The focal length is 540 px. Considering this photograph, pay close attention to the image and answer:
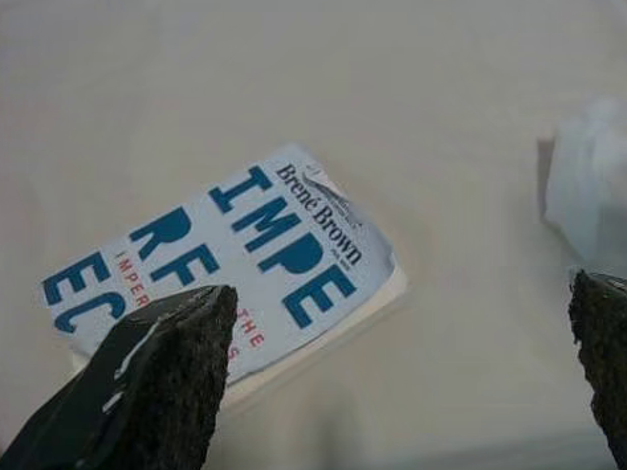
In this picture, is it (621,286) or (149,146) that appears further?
(149,146)

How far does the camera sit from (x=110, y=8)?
496 mm

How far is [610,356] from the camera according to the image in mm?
87

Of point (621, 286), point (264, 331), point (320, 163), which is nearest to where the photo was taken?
point (621, 286)

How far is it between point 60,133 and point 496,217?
32.9 centimetres

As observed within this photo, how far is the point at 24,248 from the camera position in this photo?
38.1cm

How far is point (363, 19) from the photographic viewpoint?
466 millimetres

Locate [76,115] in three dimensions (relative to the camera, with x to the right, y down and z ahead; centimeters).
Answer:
(-18.2, -9.2, 43.4)

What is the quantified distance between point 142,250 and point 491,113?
270mm

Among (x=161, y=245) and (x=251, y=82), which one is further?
(x=251, y=82)

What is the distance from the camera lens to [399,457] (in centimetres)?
31.0

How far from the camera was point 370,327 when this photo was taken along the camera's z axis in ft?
1.100

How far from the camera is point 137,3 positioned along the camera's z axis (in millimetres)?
497

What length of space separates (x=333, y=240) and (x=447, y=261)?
3.04 inches

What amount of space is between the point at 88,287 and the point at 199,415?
29.0 centimetres

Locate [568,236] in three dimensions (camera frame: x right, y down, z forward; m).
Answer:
(0.170, 0.001, 0.351)

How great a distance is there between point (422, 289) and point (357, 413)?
88 mm

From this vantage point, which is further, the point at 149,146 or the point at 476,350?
the point at 149,146

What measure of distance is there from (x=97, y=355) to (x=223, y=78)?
395 mm

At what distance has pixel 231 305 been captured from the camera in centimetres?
11.1

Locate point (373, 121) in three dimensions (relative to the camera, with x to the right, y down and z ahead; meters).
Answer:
(0.046, -0.085, 0.411)

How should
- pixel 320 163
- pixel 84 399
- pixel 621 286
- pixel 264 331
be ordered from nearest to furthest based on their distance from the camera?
pixel 84 399, pixel 621 286, pixel 264 331, pixel 320 163

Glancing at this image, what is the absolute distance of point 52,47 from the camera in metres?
0.476
